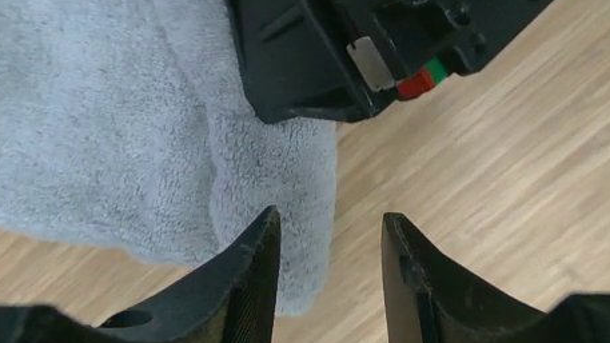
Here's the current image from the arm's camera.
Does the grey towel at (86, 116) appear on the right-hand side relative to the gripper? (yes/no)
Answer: No
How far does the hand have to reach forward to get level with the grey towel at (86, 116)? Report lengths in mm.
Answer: Approx. 58 millimeters
